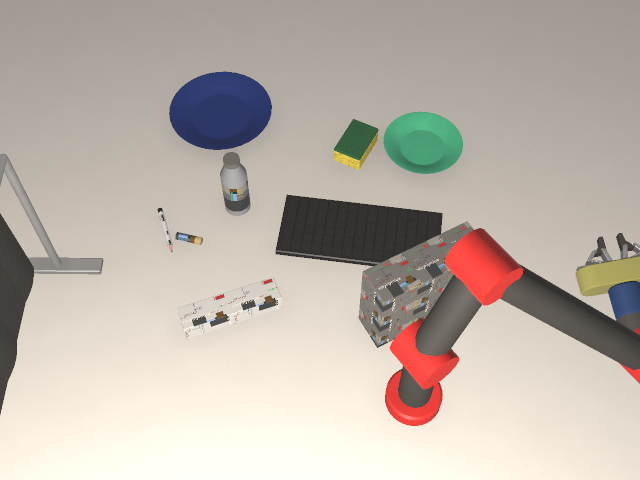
Is the plate @ [423, 142] nearer to the point the photo was taken from than the box @ [406, 286]? Answer in JSON. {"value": false}
Guess how far point [146, 19] is from the lens. Answer in m. No need to be exact. Answer in JSON. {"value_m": 1.9}
Tell me how far into the scene the bottle @ [235, 185] sits, measured from the camera. Answer in m. No need to be exact. Answer in JSON. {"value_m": 1.5}
I'm trying to tell which is farther from the camera, point [435, 253] or point [96, 125]. Answer in JSON. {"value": "point [96, 125]"}
